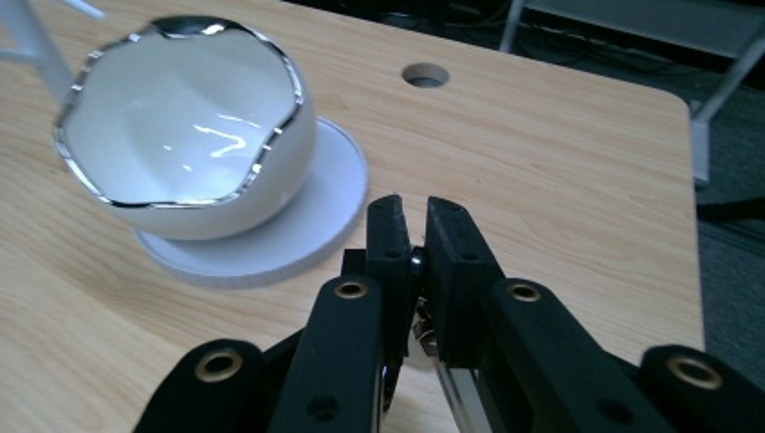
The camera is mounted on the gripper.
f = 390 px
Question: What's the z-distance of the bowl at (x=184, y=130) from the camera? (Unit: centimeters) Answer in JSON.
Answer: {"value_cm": 26.3}

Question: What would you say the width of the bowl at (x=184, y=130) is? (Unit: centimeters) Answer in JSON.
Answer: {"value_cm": 13.8}

